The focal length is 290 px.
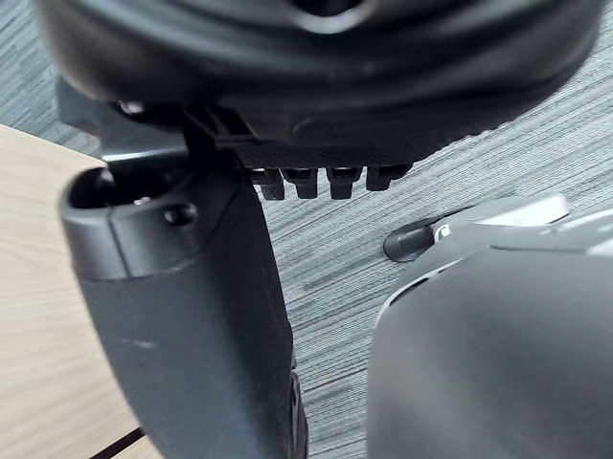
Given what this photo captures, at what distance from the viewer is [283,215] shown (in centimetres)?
63.6

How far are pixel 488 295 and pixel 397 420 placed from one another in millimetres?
74

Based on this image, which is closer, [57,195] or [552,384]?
[552,384]

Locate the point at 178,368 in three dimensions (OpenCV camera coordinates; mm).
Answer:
(-24, 24, 51)

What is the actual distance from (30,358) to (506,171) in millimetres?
735

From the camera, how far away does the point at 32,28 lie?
930 millimetres

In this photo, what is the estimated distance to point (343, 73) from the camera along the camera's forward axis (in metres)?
0.04

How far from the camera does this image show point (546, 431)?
0.281 feet

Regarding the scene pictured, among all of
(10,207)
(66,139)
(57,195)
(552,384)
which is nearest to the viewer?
(552,384)

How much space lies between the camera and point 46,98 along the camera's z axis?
2.845 feet

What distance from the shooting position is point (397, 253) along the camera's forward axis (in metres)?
0.56

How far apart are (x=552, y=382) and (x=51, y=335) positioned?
1.461ft

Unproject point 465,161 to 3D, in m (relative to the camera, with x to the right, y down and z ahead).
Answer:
(0.290, -0.137, 0.552)

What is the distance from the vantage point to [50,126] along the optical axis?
2.791ft

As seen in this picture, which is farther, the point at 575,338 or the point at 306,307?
the point at 306,307

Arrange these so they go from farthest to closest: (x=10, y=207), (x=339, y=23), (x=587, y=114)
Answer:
(x=587, y=114)
(x=10, y=207)
(x=339, y=23)

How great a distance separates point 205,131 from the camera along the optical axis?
55 millimetres

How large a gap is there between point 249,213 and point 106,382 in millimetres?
426

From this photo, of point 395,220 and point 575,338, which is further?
point 395,220

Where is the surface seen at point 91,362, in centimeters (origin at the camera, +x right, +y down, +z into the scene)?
(-27.0, 15.9, 35.1)

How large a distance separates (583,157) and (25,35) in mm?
1599

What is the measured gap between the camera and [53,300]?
1.125 feet

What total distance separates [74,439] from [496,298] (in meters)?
0.42
